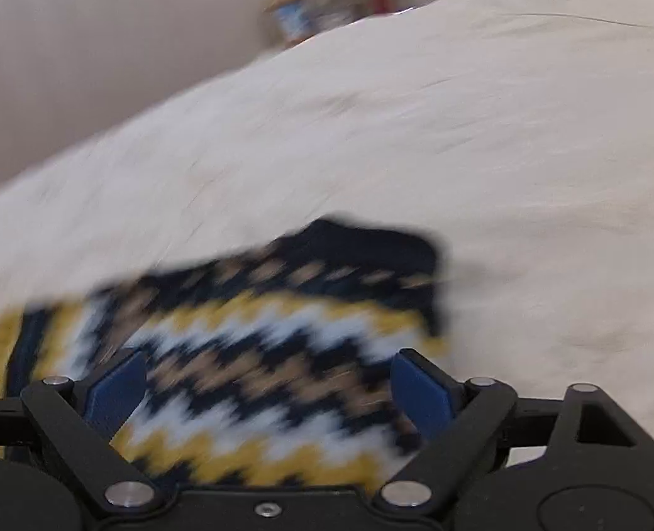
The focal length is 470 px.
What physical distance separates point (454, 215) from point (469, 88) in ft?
0.751

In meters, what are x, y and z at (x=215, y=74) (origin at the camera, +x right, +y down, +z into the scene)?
(-0.323, -0.572, 1.297)

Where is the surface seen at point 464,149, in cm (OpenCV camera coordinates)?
(10.0, -8.2, 32.3)

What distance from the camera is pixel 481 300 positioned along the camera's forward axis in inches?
7.99

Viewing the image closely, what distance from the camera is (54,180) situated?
492 mm

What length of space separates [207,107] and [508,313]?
1.556 feet

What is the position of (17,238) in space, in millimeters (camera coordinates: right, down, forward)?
(-293, -25, 380)

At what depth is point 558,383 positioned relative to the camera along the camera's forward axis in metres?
0.157

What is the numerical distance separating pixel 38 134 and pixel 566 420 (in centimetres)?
129.3

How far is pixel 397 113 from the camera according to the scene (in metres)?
0.403

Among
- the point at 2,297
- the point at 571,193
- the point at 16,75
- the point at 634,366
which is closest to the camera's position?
the point at 634,366

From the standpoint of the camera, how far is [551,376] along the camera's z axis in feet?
0.529

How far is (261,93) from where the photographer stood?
1.786 ft

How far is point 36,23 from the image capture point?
0.926m

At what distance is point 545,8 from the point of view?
0.597 metres

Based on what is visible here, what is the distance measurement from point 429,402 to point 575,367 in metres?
0.090

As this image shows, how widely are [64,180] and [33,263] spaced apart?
0.185m

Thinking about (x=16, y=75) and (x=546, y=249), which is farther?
(x=16, y=75)

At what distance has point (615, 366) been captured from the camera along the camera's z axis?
0.507 feet

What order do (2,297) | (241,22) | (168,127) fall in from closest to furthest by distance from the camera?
(2,297) → (168,127) → (241,22)

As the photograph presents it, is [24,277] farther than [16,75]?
No

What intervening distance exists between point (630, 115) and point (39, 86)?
124.8 cm

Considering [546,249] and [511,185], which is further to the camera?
[511,185]
